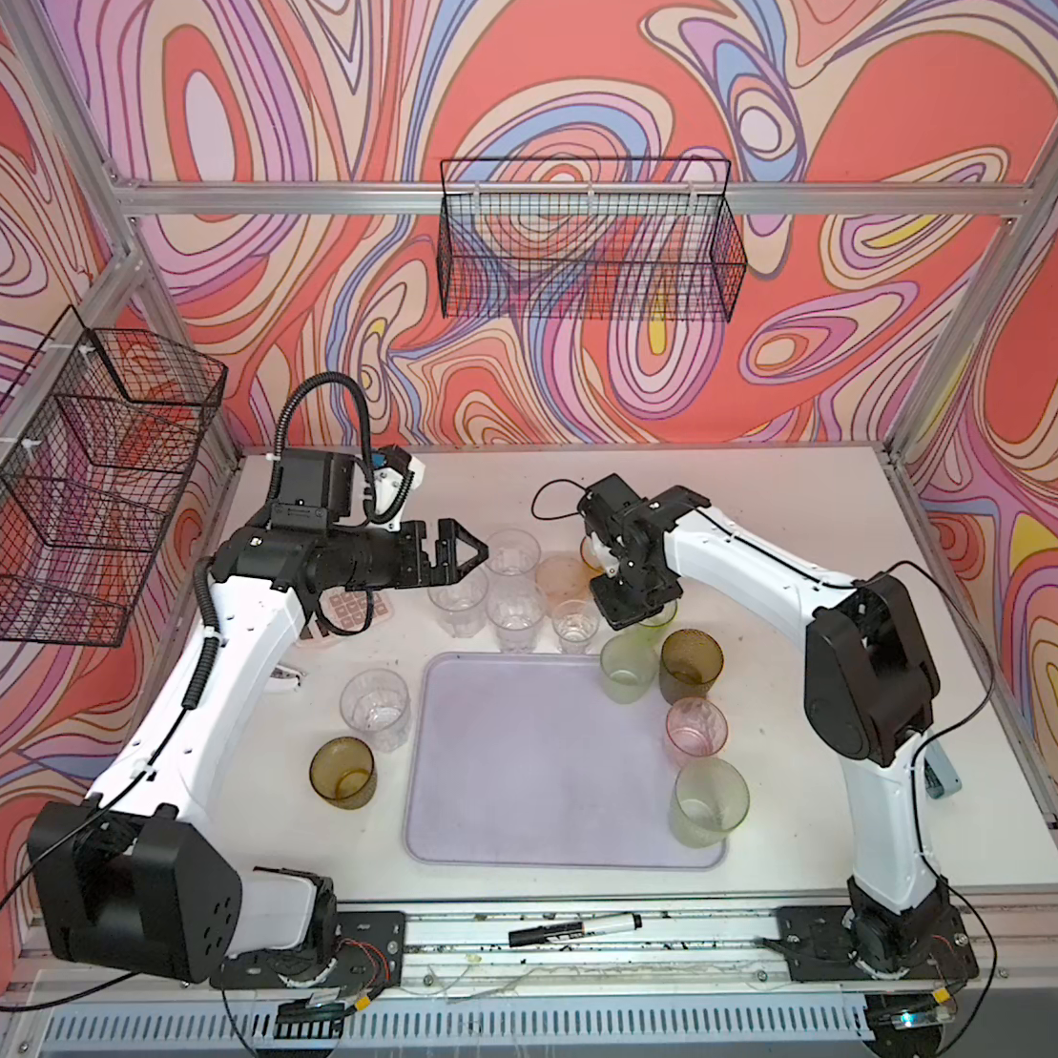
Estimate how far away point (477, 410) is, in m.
1.210
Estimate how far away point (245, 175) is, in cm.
90.3
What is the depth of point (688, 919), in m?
0.783
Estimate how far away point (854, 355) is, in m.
1.129
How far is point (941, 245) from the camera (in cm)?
98.4
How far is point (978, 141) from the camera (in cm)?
89.4
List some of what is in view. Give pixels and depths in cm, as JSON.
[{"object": "pale green frosted large cup", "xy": [710, 798], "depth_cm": 83.7}, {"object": "clear cup near tray", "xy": [376, 702], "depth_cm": 91.6}, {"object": "peach transparent cup", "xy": [559, 577], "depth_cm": 100.6}, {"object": "small white clip", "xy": [286, 680], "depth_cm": 93.6}, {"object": "clear cup", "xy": [512, 553], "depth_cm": 104.8}, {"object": "clear cup", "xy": [515, 607], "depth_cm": 100.5}]
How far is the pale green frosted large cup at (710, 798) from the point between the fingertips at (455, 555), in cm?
42.2
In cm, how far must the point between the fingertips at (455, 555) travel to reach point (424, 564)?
10.1
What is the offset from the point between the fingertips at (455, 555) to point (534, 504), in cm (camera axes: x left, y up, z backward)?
-8.9, 5.9, -3.4
